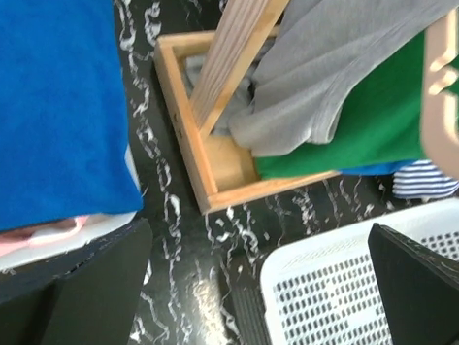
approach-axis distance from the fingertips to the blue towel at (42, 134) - 6.4 inches.
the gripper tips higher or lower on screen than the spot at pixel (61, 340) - Higher.
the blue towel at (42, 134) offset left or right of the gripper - 7.8 inches to the left.
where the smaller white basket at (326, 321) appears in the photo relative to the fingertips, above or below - Below.
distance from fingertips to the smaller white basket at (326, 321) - 16.8 inches.
